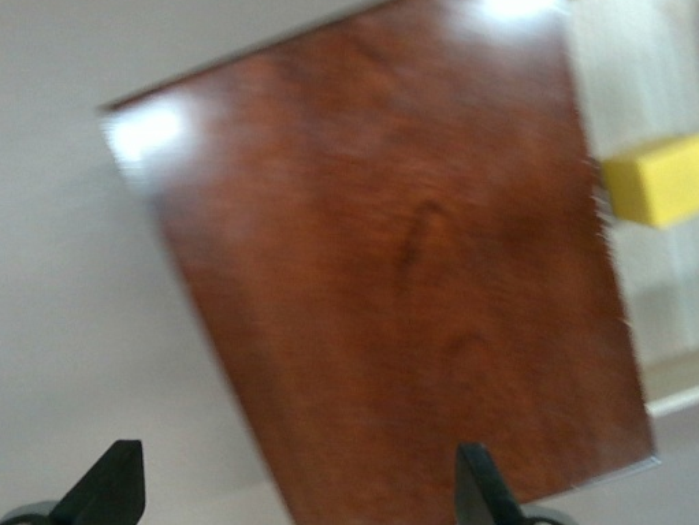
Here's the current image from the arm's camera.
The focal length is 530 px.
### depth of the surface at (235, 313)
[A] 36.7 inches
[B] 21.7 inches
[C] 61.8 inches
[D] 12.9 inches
D

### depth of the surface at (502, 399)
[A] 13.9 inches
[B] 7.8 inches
A

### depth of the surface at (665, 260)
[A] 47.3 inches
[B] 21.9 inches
B

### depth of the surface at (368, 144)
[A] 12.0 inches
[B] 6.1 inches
A

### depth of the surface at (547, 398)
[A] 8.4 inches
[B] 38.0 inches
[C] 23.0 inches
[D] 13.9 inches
D

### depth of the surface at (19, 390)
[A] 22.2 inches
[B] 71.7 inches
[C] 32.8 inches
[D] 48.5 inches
A

